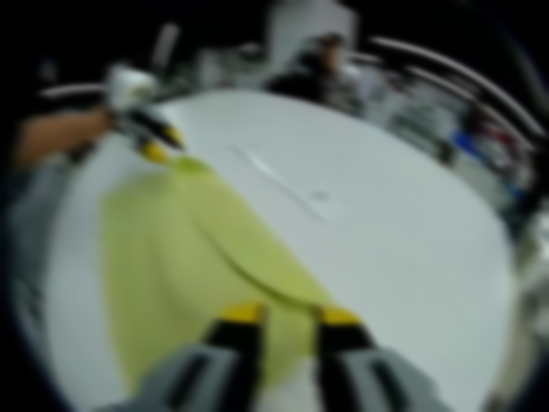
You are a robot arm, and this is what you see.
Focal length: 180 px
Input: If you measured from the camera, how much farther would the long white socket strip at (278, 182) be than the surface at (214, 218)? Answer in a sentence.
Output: From the viewpoint, the long white socket strip at (278, 182) is farther than the surface at (214, 218) by approximately 4.8 centimeters.
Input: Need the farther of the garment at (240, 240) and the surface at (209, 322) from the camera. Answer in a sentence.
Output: Out of the garment at (240, 240) and the surface at (209, 322), the one further from the camera is the garment at (240, 240).
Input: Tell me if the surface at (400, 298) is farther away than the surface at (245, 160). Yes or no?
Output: No
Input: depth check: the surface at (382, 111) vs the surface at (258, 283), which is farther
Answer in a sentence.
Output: Depth comparison of the surface at (382, 111) and the surface at (258, 283): the farther is the surface at (382, 111).
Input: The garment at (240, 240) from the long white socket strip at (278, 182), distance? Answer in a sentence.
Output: The garment at (240, 240) and the long white socket strip at (278, 182) sit about 10.4 centimeters from each other.
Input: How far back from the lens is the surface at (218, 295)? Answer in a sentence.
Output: From the viewpoint of this photo, the surface at (218, 295) is 13.9 centimeters away.
